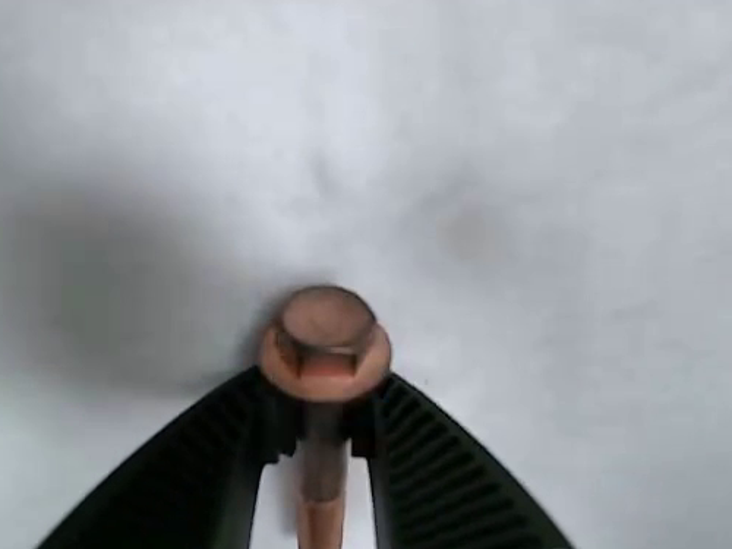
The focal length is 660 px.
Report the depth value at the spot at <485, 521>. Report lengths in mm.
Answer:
About 87 millimetres.
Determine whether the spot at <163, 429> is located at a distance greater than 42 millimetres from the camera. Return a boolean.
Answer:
True
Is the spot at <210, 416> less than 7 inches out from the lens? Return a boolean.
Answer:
True
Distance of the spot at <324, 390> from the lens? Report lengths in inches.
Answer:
About 4.2 inches.
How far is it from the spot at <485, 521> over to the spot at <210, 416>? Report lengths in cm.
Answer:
About 4.7 centimetres.
